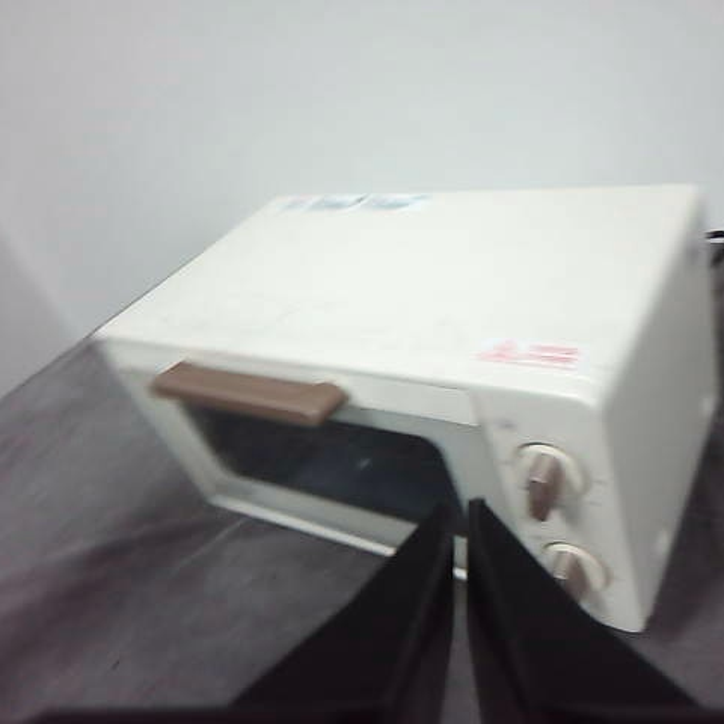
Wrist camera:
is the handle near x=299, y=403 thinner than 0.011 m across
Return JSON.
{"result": false}
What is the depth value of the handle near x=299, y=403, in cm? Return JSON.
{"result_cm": 36.5}
